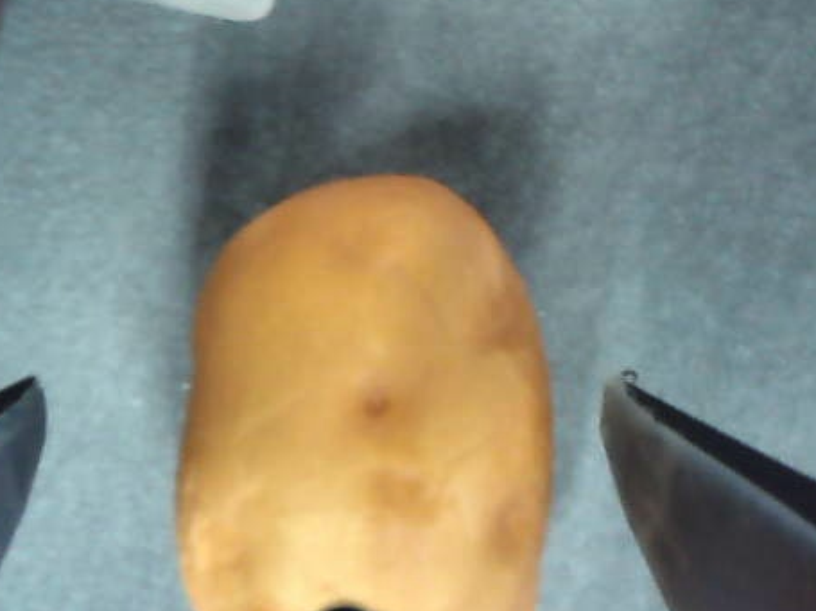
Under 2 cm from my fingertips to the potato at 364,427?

Nope.

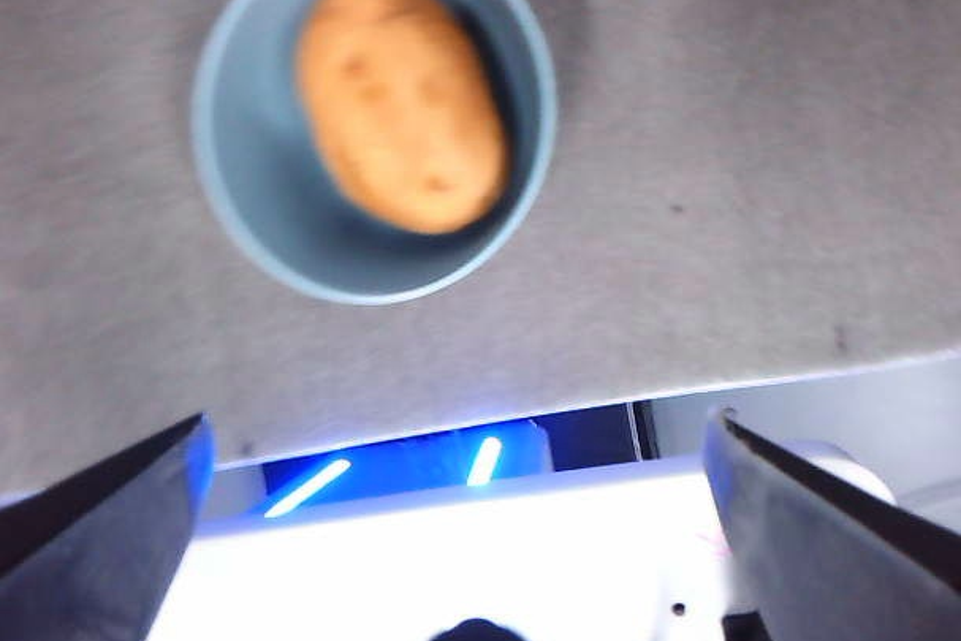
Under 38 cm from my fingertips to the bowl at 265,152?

Yep.

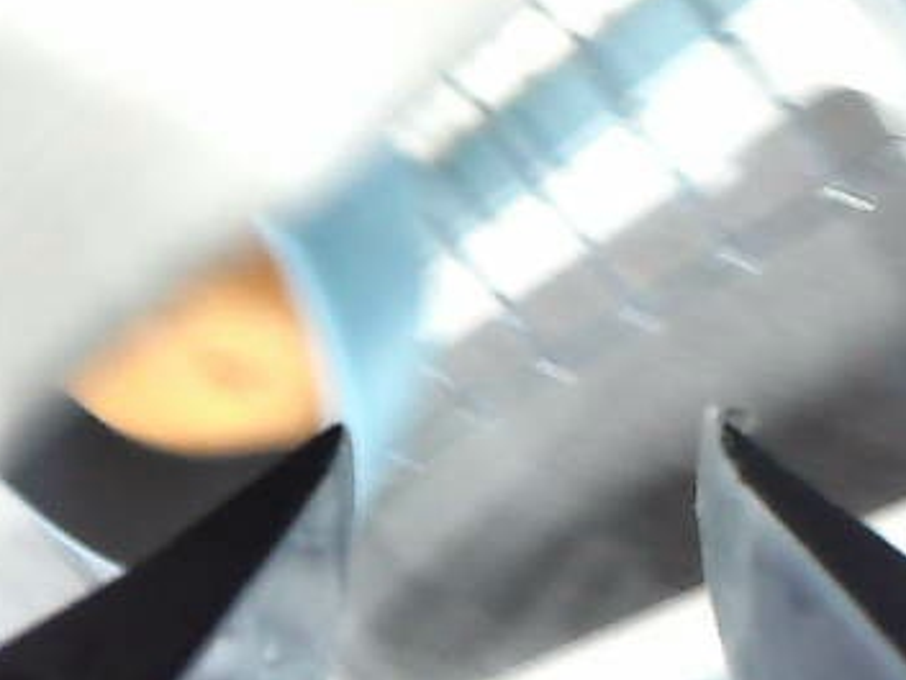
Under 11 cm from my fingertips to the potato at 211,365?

Yep.

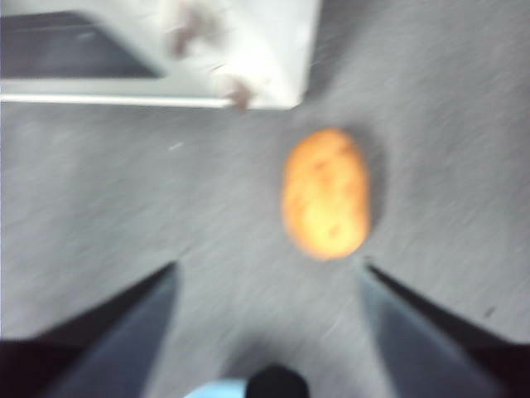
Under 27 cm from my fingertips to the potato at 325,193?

Yep.

